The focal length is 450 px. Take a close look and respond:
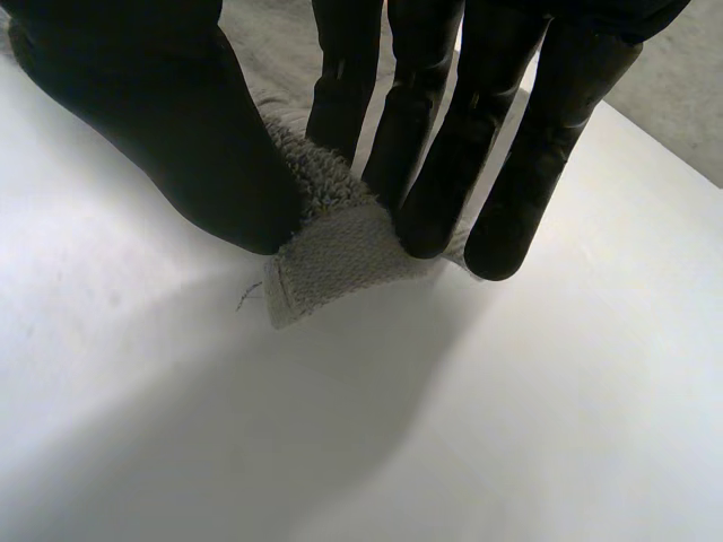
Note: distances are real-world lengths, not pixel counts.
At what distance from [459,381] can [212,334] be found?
99 millimetres

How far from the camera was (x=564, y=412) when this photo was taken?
0.626 ft

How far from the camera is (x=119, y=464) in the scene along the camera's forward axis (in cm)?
12.6

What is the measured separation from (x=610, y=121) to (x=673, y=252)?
0.241 metres

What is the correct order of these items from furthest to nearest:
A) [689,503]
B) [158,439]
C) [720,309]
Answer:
[720,309] → [689,503] → [158,439]

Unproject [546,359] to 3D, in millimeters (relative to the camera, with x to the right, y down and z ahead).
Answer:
(87, 43, 205)

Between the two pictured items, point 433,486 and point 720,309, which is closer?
point 433,486

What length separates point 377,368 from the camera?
17.2 centimetres

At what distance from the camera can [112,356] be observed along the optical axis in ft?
0.459

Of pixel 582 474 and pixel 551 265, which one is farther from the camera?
pixel 551 265

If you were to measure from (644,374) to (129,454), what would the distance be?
23.2 centimetres

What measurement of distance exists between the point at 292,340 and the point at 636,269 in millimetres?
238

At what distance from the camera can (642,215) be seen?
0.352m

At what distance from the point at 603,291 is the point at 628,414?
0.247 feet

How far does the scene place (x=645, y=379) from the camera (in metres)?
0.221

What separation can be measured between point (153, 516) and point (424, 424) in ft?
0.305

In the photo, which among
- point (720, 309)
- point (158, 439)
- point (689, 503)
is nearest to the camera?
point (158, 439)

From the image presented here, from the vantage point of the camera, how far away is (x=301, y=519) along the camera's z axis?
0.437 ft

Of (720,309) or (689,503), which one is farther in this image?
(720,309)

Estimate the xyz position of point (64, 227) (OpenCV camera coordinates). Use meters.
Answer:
(-0.104, -0.014, 0.157)

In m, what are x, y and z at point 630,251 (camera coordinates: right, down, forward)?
(0.185, -0.011, 0.299)

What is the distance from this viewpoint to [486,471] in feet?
0.535

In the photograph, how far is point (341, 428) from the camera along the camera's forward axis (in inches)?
6.08
